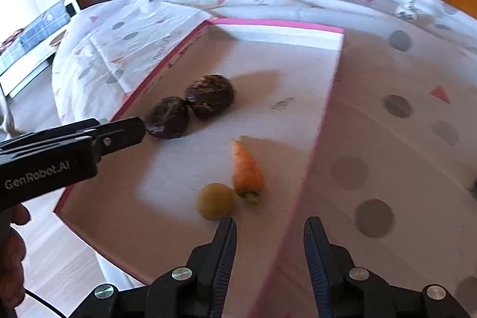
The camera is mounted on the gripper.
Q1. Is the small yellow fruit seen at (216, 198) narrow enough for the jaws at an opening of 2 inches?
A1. yes

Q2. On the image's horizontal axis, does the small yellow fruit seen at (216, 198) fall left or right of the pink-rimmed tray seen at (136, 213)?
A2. right

